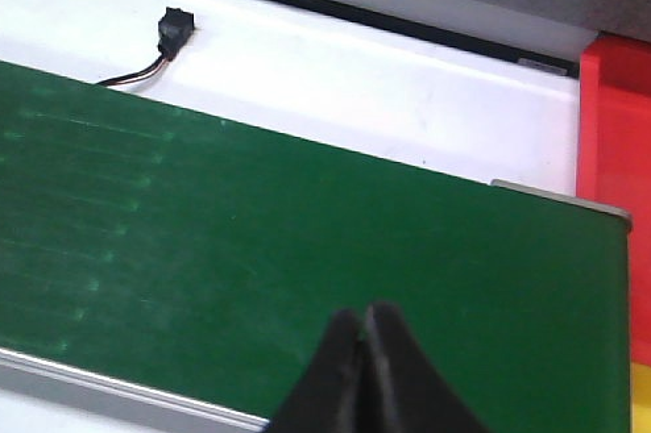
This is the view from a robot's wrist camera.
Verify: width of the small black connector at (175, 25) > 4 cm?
no

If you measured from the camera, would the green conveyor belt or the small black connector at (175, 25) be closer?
green conveyor belt

